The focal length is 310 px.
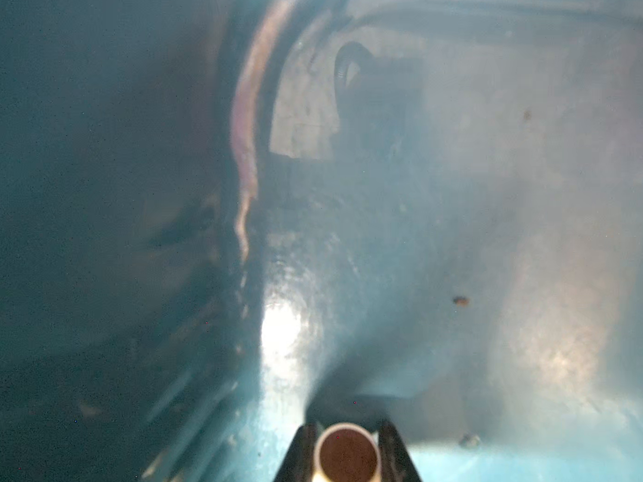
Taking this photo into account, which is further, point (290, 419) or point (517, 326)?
point (290, 419)

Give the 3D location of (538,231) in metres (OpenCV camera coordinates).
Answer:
(0.047, -0.002, 0.064)

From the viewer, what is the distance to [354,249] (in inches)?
2.86

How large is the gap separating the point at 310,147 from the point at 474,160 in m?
0.034

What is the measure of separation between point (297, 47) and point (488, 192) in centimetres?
4.7

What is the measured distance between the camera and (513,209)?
0.064m

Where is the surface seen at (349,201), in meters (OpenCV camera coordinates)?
(0.006, -0.008, 0.069)

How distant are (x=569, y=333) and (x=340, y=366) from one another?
0.188ft

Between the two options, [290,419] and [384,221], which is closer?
[384,221]

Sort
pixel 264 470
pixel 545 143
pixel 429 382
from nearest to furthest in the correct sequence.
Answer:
pixel 545 143
pixel 429 382
pixel 264 470

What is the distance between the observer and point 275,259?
7.8 cm

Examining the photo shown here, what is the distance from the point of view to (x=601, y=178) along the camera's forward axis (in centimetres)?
5.9

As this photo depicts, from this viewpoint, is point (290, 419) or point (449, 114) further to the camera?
point (290, 419)

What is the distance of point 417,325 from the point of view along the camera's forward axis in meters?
0.076

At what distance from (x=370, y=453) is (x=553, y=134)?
81 mm

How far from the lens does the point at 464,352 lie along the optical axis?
76mm

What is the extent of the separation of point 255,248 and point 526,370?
0.246 feet

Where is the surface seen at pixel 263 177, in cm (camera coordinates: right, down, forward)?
(-1.3, -1.3, 7.3)

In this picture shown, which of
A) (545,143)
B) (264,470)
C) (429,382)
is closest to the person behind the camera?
(545,143)

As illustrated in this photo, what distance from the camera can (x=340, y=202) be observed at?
2.74 inches

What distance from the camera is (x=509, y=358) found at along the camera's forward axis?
0.074 meters

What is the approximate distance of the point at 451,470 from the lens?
0.289 ft

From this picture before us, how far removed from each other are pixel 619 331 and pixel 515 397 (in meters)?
0.029
